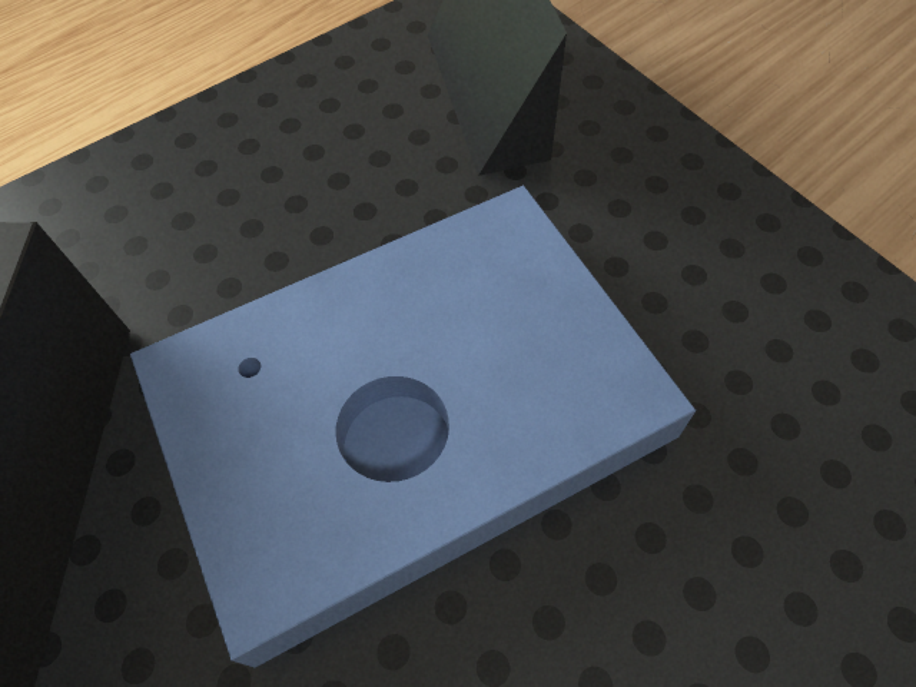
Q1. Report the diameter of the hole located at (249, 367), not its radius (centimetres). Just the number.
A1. 0.9

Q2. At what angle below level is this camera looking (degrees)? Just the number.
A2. 61

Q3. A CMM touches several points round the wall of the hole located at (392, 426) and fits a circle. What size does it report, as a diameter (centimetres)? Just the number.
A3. 4.2

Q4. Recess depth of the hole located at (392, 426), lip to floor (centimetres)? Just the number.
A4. 1.9

